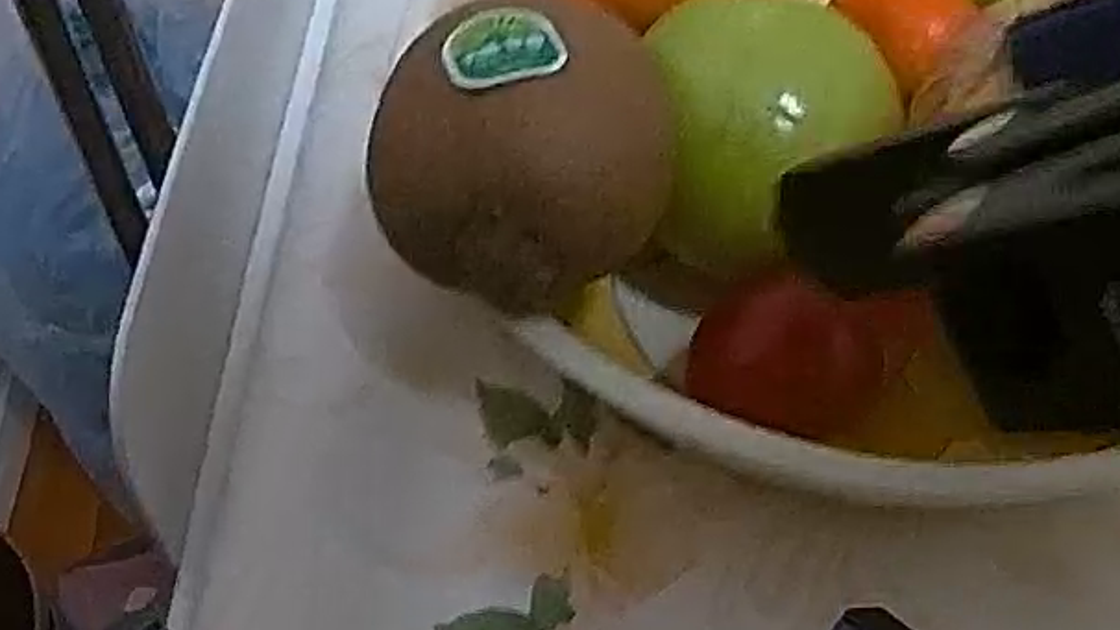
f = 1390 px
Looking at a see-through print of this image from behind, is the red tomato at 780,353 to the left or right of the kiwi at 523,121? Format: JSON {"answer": "left"}
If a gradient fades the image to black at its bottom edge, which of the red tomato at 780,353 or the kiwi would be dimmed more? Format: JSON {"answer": "the red tomato"}
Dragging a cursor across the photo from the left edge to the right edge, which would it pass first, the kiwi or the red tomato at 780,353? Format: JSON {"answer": "the kiwi"}
